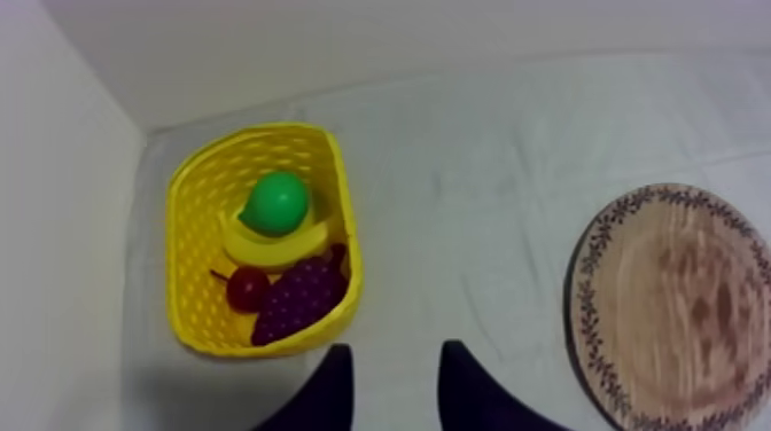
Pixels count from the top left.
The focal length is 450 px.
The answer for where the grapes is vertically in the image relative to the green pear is down.
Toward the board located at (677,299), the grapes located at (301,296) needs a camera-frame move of 41.7 centimeters right, 1.6 centimeters down and 0.8 centimeters back.
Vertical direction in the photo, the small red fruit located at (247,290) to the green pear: up.
